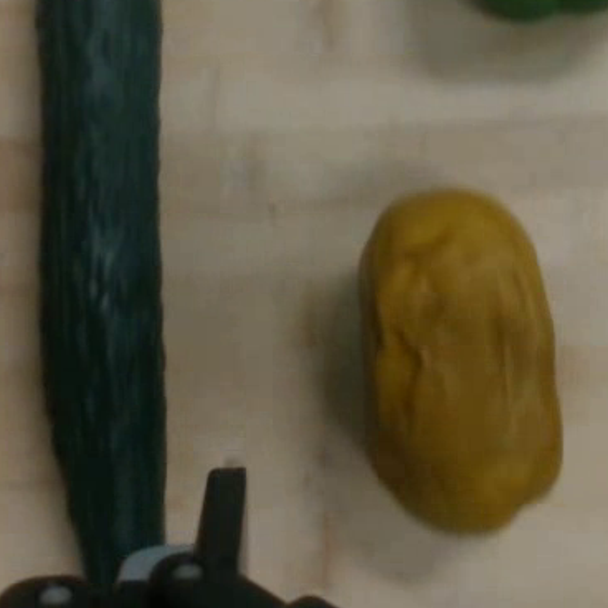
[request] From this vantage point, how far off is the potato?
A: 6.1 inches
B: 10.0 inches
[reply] B
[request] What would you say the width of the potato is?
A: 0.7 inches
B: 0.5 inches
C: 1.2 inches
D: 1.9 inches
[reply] D
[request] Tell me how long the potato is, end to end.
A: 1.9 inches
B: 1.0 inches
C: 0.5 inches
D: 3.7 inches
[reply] D
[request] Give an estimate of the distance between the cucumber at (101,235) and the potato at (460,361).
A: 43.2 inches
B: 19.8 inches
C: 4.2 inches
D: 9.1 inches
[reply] C
